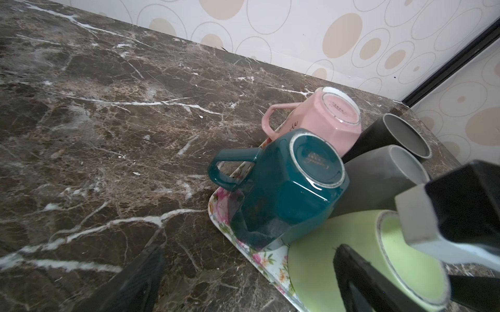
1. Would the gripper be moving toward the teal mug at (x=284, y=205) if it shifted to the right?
Yes.
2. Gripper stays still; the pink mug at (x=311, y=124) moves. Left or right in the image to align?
left
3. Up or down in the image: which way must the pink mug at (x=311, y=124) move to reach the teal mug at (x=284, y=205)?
down
